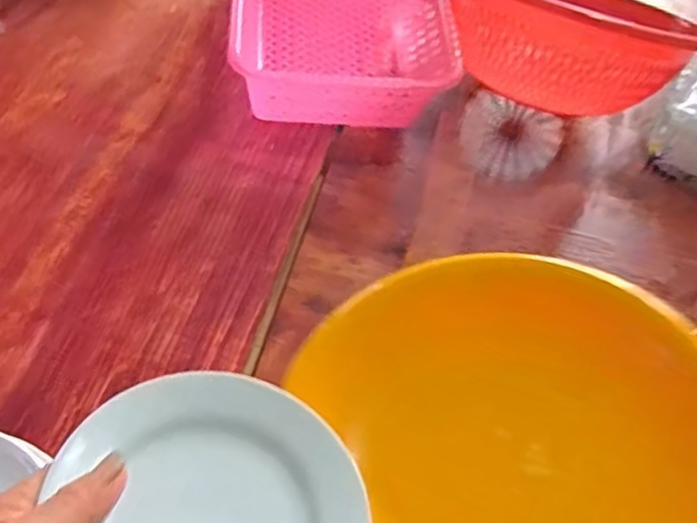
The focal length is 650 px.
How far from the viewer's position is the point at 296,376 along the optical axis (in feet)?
1.31

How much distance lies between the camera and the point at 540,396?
1.300ft

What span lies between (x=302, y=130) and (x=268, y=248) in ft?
0.51

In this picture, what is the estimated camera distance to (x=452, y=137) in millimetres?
747

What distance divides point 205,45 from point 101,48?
113 millimetres

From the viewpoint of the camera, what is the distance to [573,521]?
0.36 metres

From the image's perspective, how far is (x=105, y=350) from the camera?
49.7cm

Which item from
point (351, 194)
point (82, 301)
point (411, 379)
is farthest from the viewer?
point (351, 194)

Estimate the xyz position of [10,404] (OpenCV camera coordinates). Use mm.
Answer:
(-259, 108, 454)

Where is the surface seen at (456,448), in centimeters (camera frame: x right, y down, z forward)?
(6.3, 11.4, 39.2)

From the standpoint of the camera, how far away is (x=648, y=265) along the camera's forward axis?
0.67m

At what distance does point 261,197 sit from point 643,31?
399 mm

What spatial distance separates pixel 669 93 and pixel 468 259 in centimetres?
45.3

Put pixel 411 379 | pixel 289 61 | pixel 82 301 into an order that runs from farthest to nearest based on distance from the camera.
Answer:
pixel 289 61, pixel 82 301, pixel 411 379

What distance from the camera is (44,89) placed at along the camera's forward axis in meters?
0.65

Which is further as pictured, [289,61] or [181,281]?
[289,61]

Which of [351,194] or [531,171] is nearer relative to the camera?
[351,194]

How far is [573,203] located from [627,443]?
38.6cm

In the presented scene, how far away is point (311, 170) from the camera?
659 millimetres

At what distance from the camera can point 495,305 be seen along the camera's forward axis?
415 mm

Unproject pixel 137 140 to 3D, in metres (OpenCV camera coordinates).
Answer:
(-0.209, -0.117, 0.637)

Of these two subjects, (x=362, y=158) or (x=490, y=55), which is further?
(x=490, y=55)

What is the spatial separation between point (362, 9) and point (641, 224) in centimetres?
41.2
